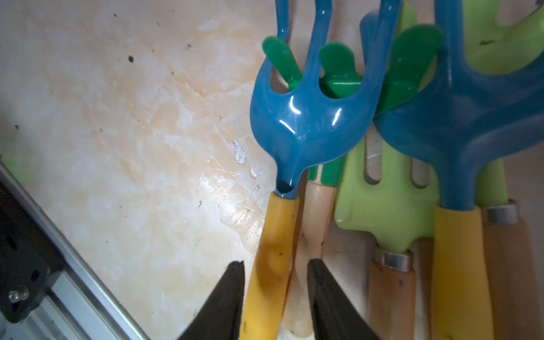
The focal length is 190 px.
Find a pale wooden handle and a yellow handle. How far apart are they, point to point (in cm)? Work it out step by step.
Pale wooden handle: at (320, 194), depth ≈ 10.8 cm
Yellow handle: at (267, 289), depth ≈ 10.1 cm
Gap in the image plane ≈ 5.5 cm
Depth gap = 10.8 - 10.1 = 0.7 cm
Straight-line distance = √(gap in the image plane² + depth gap²) = √(5.5² + 0.7²) = 5.5 cm
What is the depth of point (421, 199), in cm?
11.3
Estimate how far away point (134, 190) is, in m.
0.155
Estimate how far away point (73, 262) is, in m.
0.166
